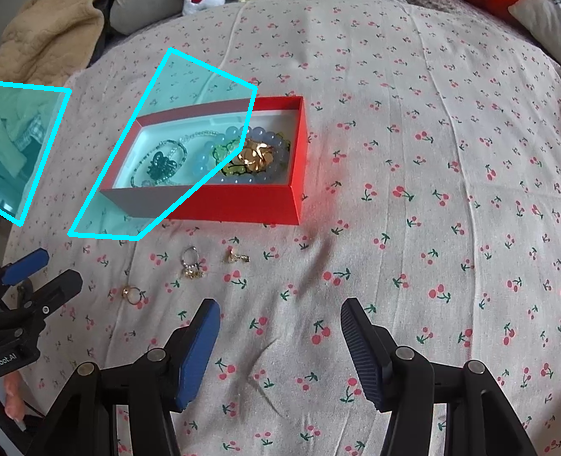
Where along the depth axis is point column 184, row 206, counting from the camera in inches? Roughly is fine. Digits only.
8
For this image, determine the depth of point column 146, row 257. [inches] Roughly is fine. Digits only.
9
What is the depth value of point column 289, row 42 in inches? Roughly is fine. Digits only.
12
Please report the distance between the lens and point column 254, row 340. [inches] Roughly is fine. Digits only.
7
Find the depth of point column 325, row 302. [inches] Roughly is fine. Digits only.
7
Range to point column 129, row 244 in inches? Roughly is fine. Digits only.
9
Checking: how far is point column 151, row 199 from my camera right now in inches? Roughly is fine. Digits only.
8
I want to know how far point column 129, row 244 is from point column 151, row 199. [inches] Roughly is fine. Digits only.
3
